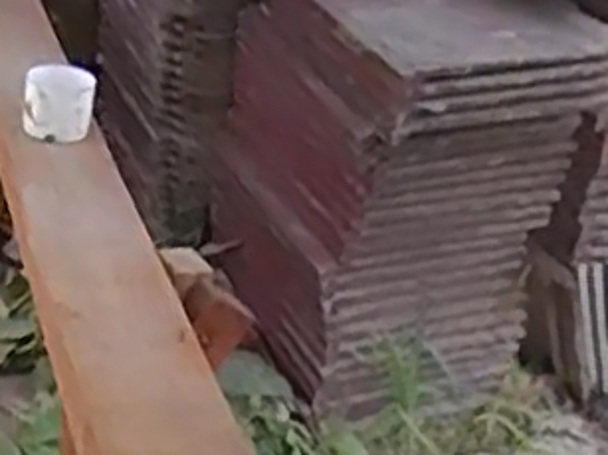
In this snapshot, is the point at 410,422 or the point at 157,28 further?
the point at 157,28

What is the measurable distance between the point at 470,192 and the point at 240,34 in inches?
17.36

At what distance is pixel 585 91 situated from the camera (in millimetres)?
1594

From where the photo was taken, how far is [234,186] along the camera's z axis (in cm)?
201.8

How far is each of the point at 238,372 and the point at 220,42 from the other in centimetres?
53.2

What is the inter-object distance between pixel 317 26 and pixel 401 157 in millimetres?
307

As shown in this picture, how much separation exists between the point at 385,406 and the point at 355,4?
1.790 ft

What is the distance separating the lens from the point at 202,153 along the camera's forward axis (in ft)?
6.666

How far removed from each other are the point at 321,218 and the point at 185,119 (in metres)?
0.441

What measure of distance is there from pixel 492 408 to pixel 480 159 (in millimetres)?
375

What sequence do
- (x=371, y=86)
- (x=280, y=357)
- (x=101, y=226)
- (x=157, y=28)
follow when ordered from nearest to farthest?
(x=101, y=226)
(x=371, y=86)
(x=280, y=357)
(x=157, y=28)

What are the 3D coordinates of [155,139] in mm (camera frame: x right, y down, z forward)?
(-247, -147, 2028)

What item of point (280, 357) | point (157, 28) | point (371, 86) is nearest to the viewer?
point (371, 86)

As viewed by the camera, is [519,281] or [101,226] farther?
[519,281]

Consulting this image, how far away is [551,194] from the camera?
173.1 cm

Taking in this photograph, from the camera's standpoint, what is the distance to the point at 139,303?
43.52 inches

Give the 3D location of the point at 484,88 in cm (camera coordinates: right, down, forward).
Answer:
(21.2, -16.7, 149.4)

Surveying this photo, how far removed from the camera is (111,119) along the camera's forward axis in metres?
2.126

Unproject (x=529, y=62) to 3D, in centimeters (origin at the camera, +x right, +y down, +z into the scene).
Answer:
(26.4, -19.6, 148.9)

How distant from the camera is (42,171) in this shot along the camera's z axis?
52.70 inches

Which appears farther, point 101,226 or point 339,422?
point 339,422

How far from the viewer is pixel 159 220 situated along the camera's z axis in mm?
2069

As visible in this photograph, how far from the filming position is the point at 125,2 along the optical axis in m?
2.121
